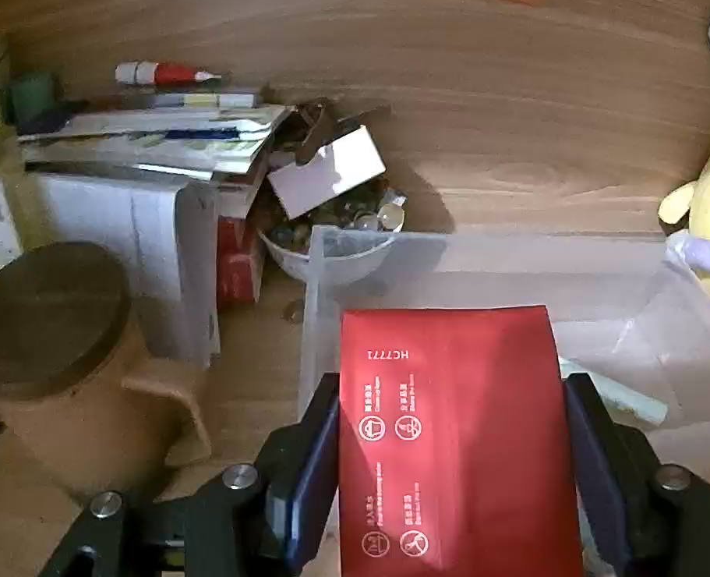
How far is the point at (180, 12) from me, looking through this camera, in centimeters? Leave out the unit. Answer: 27.4
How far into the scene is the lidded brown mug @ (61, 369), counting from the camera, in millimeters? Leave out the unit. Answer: 146
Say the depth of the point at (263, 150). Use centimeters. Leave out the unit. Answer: 28.3
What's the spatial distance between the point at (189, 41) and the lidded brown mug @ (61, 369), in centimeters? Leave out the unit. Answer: 23.7
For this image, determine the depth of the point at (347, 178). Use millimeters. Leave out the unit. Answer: 289
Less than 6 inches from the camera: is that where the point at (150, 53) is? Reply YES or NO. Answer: NO
